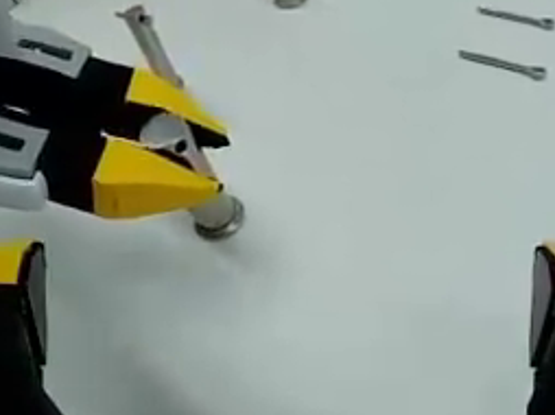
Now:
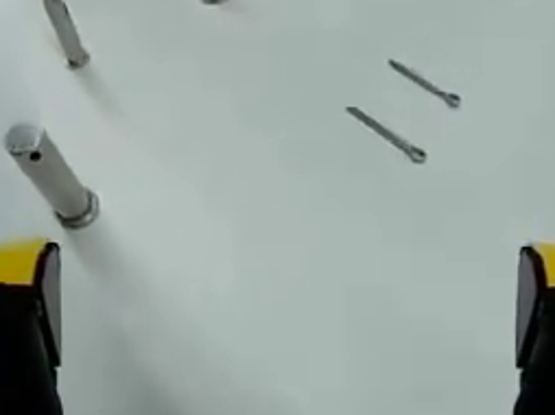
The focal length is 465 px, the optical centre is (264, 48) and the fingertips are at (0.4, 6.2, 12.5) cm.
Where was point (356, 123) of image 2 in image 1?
[471, 63]
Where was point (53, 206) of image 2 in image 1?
[195, 219]
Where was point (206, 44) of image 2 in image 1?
[297, 42]
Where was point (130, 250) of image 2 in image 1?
[288, 242]
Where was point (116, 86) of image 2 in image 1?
[224, 97]
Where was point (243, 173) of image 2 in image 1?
[382, 135]
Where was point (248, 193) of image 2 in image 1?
[393, 151]
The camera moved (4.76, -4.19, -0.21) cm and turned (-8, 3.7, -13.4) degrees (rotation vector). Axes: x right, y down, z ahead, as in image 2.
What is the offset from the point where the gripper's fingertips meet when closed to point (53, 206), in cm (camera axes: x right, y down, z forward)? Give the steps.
In image 1: (195, 219)
Lens distortion: too large to triangulate
Estimated depth: about 20.3 cm
Right of the camera: about -10.4 cm
Down from the camera: about 7.8 cm
From the fingertips = (right, down, depth) - fingertips = (-10.4, 7.8, 20.3) - (0.4, 6.2, 12.5) = (-10.8, 1.6, 7.8) cm
If I closed now, would that point be between the fingertips? no
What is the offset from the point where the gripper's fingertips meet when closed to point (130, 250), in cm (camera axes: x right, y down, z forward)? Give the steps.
In image 1: (288, 242)
Lens distortion: too large to triangulate
Estimated depth: about 20.2 cm
Right of the camera: about -6.5 cm
Down from the camera: about 9.7 cm
From the fingertips = (right, down, depth) - fingertips = (-6.5, 9.7, 20.2) - (0.4, 6.2, 12.5) = (-6.9, 3.5, 7.7) cm
If I closed now, would that point be between the fingertips? no
